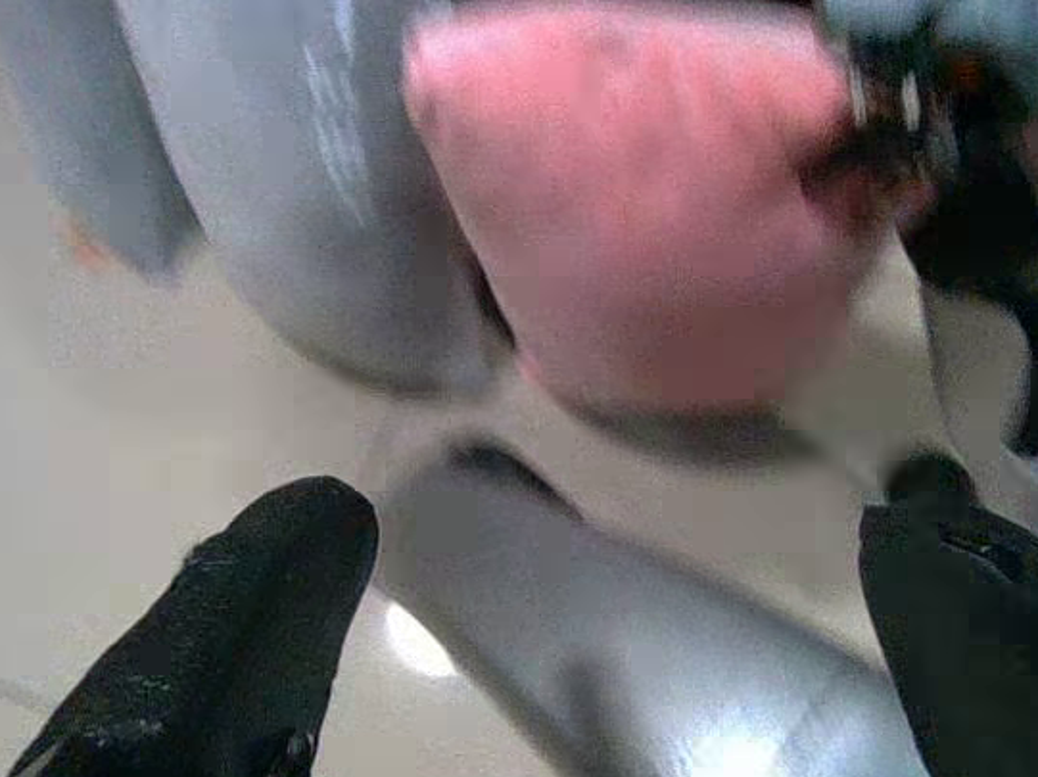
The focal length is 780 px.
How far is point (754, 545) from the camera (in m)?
0.637
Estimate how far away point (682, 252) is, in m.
0.397
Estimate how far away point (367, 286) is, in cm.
52.3
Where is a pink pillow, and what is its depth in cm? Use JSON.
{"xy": [622, 148], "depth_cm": 36.2}
